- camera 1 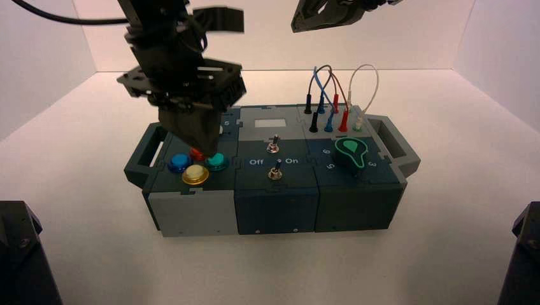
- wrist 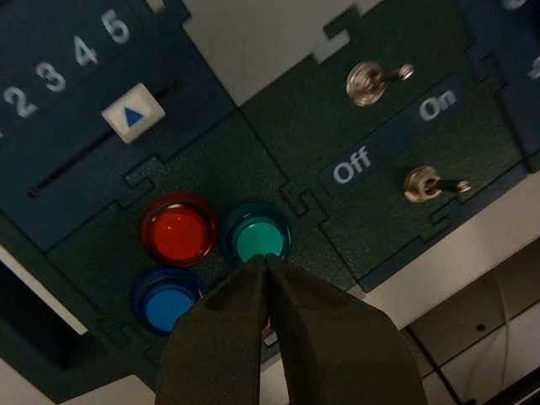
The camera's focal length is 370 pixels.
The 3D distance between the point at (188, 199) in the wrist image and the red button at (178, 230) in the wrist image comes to 0.013 m.
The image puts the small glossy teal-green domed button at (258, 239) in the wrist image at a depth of 0.153 m.
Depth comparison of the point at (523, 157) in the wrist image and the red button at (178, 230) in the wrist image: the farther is the point at (523, 157) in the wrist image.
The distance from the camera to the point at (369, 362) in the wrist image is 0.071 m.
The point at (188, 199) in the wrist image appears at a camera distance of 0.148 m.
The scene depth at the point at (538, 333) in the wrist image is 0.412 m.
